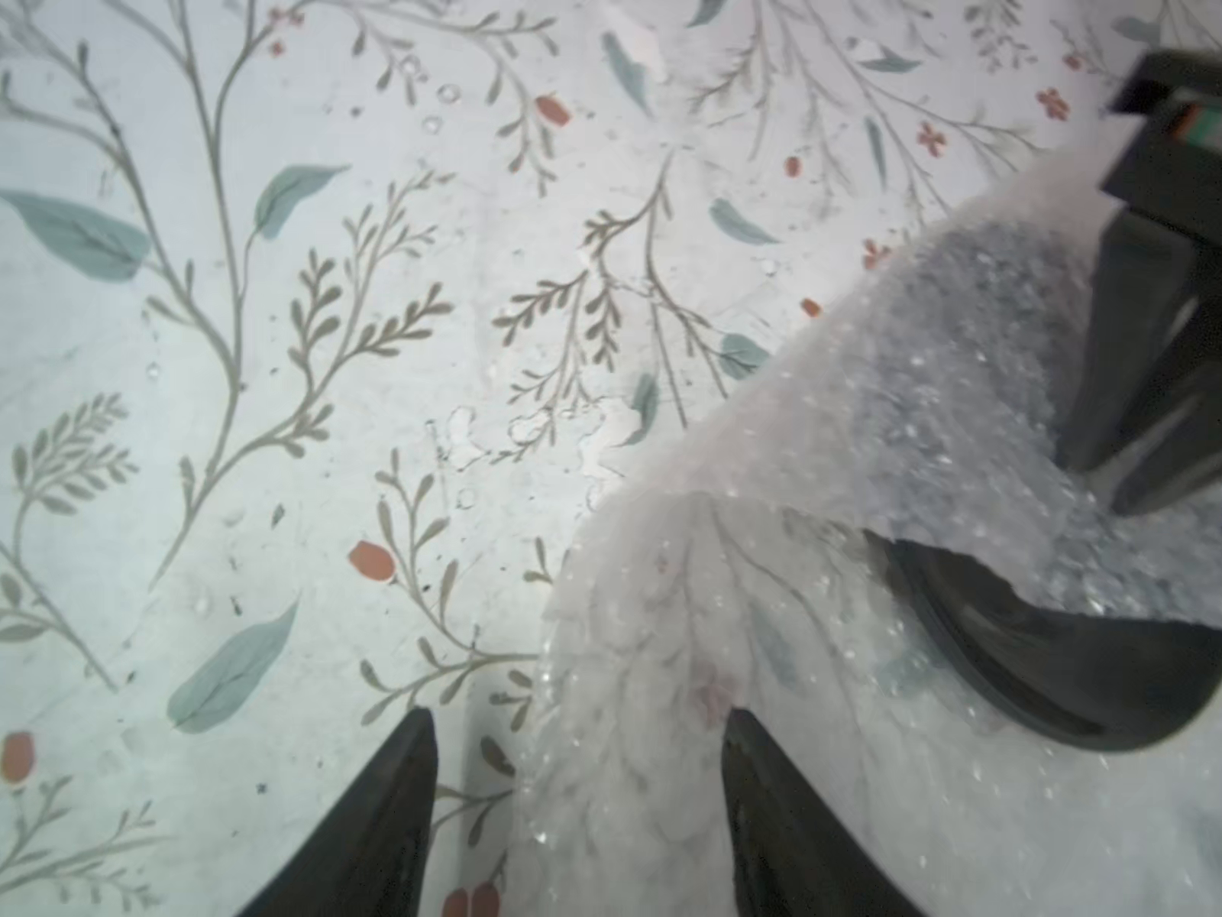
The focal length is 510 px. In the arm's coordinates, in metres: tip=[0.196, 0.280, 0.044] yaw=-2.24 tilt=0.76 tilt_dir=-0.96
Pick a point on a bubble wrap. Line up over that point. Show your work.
Bubble wrap: at (725, 600)
Where the gripper would land: (548, 707)
Gap right in the picture: about 0.048 m
Gap up in the picture: about 0.024 m
Picture right, in the arm's axes = (cos(yaw), sin(yaw)) = (cos(-2.24), sin(-2.24)) = (-0.620, -0.784)
Picture up, in the arm's axes = (-sin(yaw), cos(yaw)) = (0.784, -0.620)
Move = gap right * picture right + gap up * picture up = 0.048 * (-0.620, -0.784) + 0.024 * (0.784, -0.620) = (-0.011, -0.053) m
New position = tip + move = (0.196, 0.280) + (-0.011, -0.053) = (0.185, 0.227) m
Length of the move = sqrt((-0.011)^2 + (-0.053)^2) = 0.054 m
Already lined up (within 0.02 m)? 0.054 >= 0.02, so no
